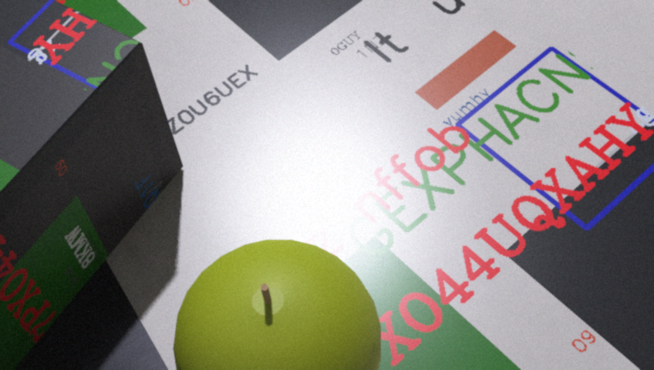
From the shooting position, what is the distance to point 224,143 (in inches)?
17.44

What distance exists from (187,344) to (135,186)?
0.099 m

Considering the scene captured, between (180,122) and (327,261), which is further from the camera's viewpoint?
(180,122)

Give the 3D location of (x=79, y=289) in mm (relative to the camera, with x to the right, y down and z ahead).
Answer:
(-103, 43, 404)

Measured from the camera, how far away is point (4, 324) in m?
0.368

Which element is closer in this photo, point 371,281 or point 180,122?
point 371,281

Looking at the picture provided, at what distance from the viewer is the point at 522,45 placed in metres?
0.463

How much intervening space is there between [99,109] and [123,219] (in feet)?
0.216

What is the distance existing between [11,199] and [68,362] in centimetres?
8.4

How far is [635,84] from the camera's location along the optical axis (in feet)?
1.468

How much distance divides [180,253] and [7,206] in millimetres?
93

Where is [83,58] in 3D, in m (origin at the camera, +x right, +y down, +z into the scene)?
(-0.090, -0.047, 0.361)

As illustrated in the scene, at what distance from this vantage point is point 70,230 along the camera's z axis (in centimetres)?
37.9

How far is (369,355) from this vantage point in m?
0.334

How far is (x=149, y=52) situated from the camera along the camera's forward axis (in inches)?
18.68

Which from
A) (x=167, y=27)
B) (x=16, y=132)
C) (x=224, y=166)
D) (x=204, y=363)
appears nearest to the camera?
(x=204, y=363)

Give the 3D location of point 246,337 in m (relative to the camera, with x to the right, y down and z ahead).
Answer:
(-0.026, 0.050, 0.318)

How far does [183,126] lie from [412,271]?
0.422ft

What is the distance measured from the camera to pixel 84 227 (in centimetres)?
38.6

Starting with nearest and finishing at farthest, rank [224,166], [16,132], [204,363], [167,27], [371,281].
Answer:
[204,363] < [16,132] < [371,281] < [224,166] < [167,27]

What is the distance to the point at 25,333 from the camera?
1.258 ft
